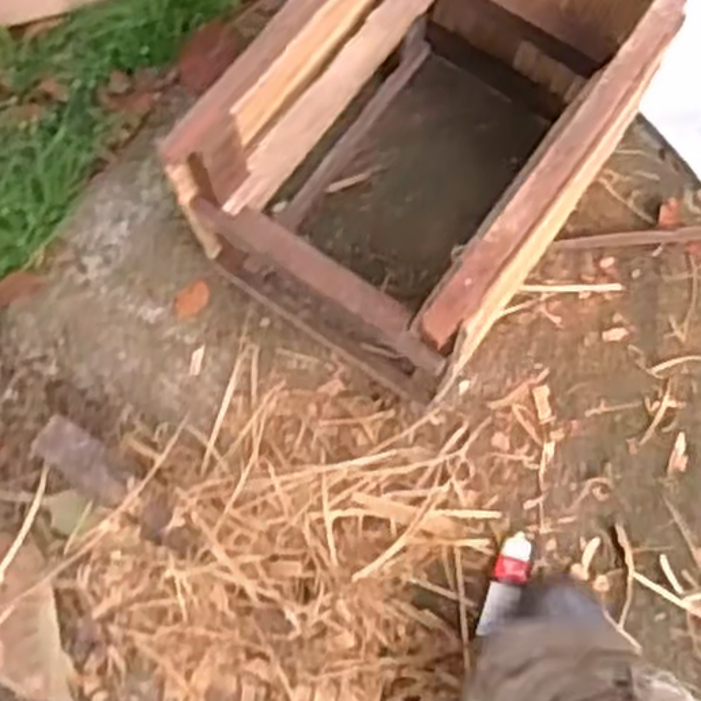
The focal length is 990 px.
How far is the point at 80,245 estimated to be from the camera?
4.860ft

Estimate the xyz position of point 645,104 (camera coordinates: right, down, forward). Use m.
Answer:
(0.461, -0.385, 1.495)

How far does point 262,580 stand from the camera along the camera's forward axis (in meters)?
1.34

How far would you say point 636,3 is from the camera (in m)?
1.14

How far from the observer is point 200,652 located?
4.533ft

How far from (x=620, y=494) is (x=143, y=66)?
964mm

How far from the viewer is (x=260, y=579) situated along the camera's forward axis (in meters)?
1.34

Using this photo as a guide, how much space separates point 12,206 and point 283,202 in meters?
0.40

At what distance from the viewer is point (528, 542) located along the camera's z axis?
4.479ft

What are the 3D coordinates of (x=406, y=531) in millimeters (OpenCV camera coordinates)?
(77, 243, 1361)

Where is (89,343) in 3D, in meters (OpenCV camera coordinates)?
(-0.380, -0.013, 1.476)

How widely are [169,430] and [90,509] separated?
0.15 meters

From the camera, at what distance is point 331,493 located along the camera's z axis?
136.7 centimetres

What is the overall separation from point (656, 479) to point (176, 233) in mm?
776

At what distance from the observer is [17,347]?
1500 millimetres

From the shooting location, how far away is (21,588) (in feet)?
4.63

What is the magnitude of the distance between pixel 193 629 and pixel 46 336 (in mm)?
474

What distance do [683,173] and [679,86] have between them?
0.14 m
